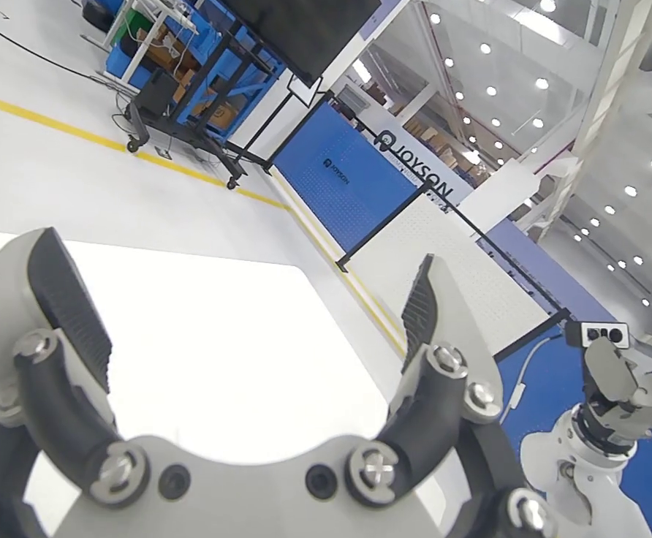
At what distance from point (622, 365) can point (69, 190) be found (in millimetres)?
1796

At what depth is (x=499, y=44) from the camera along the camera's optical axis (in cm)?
488.7

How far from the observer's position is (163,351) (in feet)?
1.372

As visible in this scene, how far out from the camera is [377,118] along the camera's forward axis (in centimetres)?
491.1

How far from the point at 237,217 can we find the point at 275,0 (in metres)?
1.428

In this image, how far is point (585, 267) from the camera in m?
6.275

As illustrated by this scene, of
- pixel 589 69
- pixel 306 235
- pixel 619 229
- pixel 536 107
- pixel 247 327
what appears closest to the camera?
pixel 247 327

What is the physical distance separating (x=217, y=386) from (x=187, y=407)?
6.1 cm

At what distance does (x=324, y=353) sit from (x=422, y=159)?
5059mm

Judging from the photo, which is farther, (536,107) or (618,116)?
(536,107)

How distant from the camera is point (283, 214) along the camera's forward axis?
344.2cm

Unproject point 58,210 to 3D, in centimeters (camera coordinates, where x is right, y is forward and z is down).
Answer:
(-110.7, 125.0, -23.8)

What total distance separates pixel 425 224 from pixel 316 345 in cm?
270.9

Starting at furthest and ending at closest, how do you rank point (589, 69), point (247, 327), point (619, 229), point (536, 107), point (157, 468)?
point (619, 229), point (536, 107), point (589, 69), point (247, 327), point (157, 468)

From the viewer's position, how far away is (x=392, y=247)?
338.1 cm

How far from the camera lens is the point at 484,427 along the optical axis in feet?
0.289

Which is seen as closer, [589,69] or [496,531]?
[496,531]

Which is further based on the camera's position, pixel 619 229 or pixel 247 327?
pixel 619 229

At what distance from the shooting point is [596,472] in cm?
47.5

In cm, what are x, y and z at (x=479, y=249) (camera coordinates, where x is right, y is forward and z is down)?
(122.8, 307.4, -16.3)

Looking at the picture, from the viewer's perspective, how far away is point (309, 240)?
3.517m

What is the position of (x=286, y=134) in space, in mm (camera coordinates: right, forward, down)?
(-433, 3842, -1515)

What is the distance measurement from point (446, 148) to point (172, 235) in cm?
587.3
